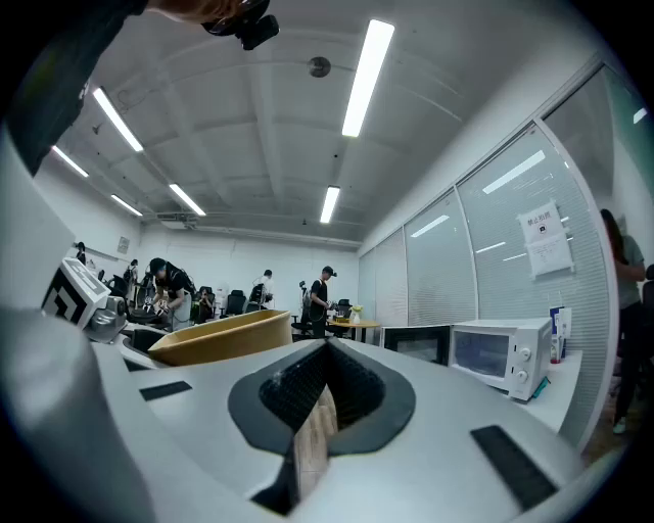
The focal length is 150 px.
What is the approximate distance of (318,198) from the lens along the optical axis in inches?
148.77

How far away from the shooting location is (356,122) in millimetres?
1231

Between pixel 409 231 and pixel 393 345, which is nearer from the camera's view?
pixel 393 345

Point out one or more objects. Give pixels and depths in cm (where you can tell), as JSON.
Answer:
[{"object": "microwave", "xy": [498, 355]}, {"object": "food container", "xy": [221, 336], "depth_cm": 12.3}]

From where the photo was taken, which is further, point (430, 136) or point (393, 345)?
point (430, 136)

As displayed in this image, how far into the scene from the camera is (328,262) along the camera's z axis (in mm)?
4248

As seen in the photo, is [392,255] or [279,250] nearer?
[392,255]

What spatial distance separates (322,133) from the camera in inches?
82.22

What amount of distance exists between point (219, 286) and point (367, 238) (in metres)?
4.106

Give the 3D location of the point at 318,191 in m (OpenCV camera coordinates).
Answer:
(-0.248, -1.727, 3.534)

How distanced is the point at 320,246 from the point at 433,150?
337.3cm

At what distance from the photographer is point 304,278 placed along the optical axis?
4053 mm

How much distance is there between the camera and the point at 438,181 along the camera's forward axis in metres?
1.554

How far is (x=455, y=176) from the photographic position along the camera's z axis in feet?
4.260

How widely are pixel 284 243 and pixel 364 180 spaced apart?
260.3 centimetres

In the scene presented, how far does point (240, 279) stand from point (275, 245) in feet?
4.300

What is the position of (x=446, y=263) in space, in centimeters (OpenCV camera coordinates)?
(127.3, -0.2, 145.0)

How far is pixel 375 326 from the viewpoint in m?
2.317
